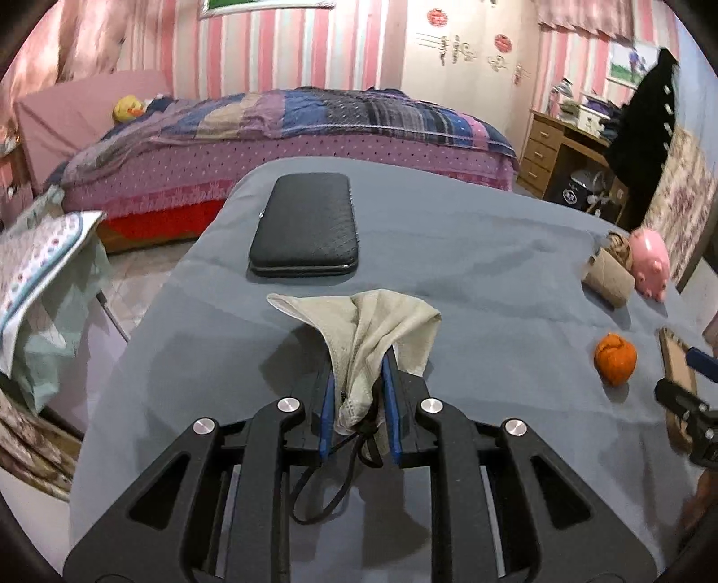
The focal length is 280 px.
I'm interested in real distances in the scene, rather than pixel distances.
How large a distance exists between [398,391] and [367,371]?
22 millimetres

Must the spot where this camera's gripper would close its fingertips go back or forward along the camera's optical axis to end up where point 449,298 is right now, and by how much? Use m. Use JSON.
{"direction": "forward", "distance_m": 0.053}

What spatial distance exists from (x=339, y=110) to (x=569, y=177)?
1.994 meters

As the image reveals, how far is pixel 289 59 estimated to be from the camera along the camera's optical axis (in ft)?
6.392

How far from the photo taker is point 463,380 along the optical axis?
13.8 centimetres

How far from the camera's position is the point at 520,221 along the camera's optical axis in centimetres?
27.1

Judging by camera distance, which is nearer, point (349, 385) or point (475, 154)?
point (349, 385)

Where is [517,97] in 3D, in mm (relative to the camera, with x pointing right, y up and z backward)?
(1640, 1954, -2027)

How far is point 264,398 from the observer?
0.124 m

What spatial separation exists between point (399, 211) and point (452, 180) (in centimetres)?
14.2

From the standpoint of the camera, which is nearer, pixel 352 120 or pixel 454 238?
pixel 454 238

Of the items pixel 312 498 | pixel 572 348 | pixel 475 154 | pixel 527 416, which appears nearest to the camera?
pixel 312 498

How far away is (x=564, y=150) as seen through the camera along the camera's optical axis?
1567 millimetres

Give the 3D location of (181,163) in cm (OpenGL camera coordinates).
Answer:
(-62.9, 43.2, -77.0)

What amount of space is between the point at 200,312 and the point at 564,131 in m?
2.470

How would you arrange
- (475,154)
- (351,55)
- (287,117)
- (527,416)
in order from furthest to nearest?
(351,55) > (475,154) > (287,117) > (527,416)

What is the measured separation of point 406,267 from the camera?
0.203 m

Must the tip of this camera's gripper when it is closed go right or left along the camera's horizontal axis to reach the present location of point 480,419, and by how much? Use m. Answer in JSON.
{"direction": "right", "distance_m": 0.063}

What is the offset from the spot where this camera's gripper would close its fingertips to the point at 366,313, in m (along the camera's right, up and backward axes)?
(0.004, 0.022, 0.005)

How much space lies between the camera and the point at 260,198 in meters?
0.269

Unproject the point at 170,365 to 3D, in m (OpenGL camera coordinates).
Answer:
(-0.109, -0.046, -0.128)

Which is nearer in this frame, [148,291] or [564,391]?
[564,391]

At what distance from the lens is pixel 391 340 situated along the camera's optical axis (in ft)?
0.360

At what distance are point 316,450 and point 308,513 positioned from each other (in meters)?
0.059

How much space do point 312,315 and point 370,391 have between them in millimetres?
43

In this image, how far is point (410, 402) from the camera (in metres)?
0.079

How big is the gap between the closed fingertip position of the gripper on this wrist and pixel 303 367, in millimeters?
31
